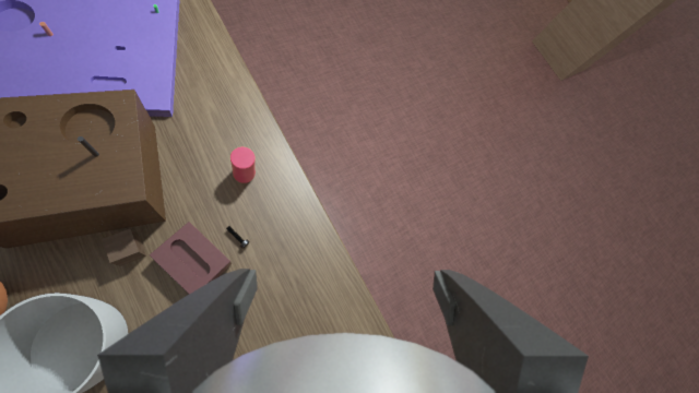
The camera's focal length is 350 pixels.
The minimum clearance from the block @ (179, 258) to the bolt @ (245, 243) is 0.019 metres.
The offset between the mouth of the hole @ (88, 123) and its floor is 0.010 metres.
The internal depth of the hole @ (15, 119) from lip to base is 0.010 metres.
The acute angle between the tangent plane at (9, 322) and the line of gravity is 1 deg.
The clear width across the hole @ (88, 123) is 0.045 metres.
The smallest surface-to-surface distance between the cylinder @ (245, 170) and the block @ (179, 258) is 0.073 metres.
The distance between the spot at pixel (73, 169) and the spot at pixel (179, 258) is 0.126 metres.
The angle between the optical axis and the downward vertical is 24 deg.
